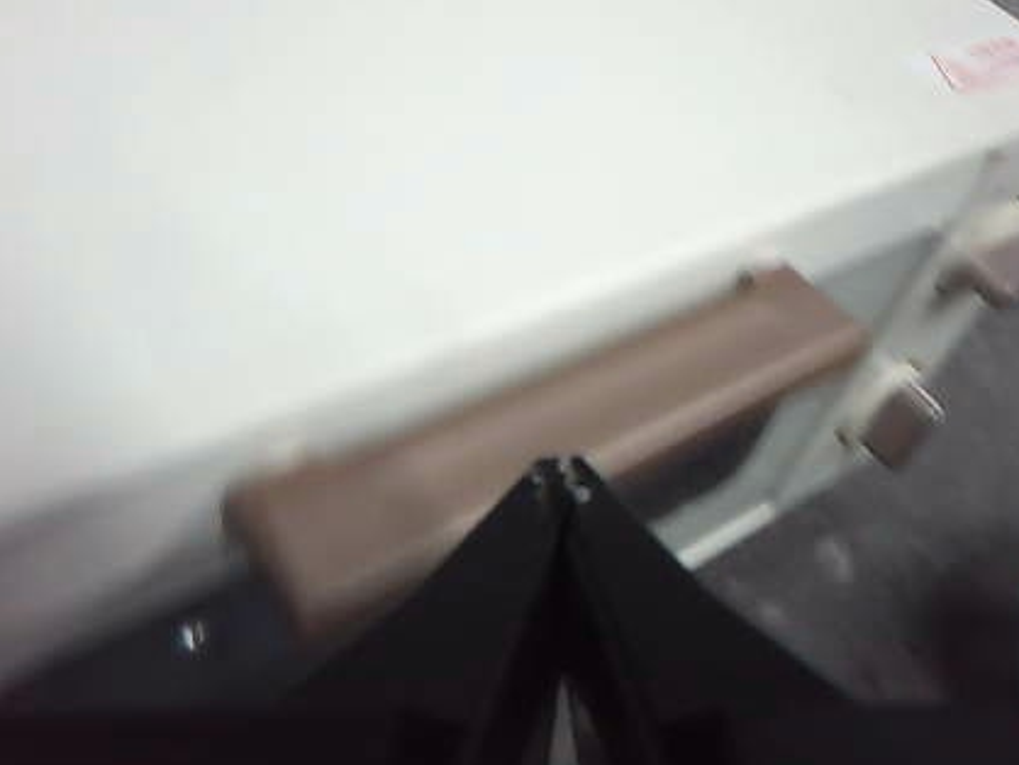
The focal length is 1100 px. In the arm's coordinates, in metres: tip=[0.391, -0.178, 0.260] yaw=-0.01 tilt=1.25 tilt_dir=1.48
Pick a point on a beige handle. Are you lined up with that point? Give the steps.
Beige handle: at (554, 430)
Where the gripper would land if lowered vertically: (503, 727)
Offset right in the image ~ 0.009 m
Offset up in the image ~ 0.064 m
Image right, in the arm's axes = (cos(yaw), sin(yaw)) = (cos(-0.01), sin(-0.01)) = (1.000, -0.010)
Image up, in the arm's axes = (-sin(yaw), cos(yaw)) = (0.010, 1.000)
Move = offset right * image right + offset up * image up = 0.009 * (1.000, -0.010) + 0.064 * (0.010, 1.000) = (0.010, 0.064) m
New position = tip + move = (0.391, -0.178) + (0.010, 0.064) = (0.401, -0.114) m
Length of the move = sqrt(0.010**2 + 0.064**2) = 0.065 m
Lined up (within 0.02 m)? 0.065 >= 0.02, so no
